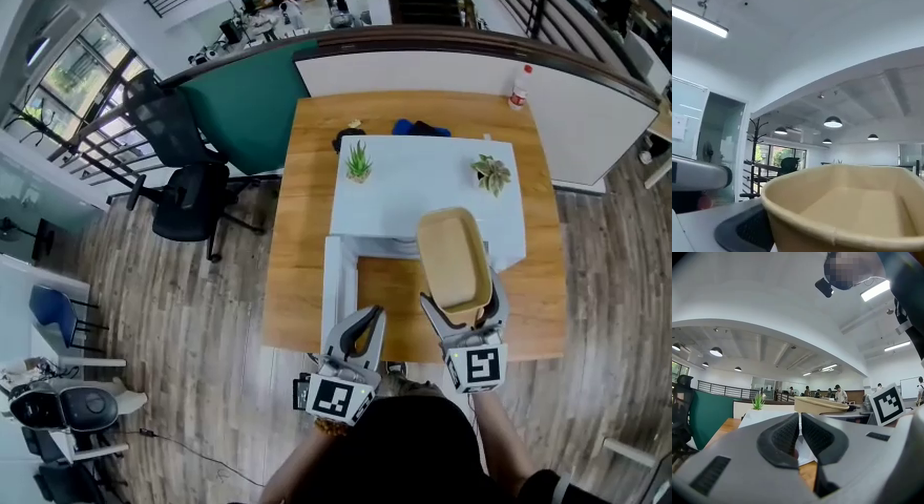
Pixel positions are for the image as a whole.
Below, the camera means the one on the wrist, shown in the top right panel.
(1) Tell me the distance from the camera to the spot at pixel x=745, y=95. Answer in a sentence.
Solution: The image puts the spot at pixel x=745, y=95 at a depth of 3.40 m.
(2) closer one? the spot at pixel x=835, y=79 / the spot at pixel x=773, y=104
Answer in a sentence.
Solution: For the spot at pixel x=835, y=79 versus the spot at pixel x=773, y=104, closer to the camera is the spot at pixel x=835, y=79.
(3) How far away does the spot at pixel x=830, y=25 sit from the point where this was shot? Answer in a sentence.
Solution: Measured from the camera, the spot at pixel x=830, y=25 is 1.94 m away.
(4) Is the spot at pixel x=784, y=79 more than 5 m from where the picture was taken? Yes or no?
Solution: no
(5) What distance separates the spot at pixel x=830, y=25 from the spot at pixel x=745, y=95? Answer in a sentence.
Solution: The actual distance between the spot at pixel x=830, y=25 and the spot at pixel x=745, y=95 is close to 2.48 m.
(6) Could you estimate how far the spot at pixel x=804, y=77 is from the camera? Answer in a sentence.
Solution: From the lens, the spot at pixel x=804, y=77 is about 1.95 m away.
